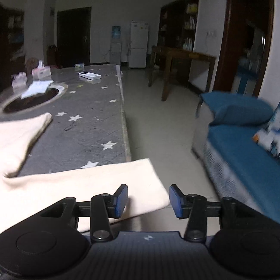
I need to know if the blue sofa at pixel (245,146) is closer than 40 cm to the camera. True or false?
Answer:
false
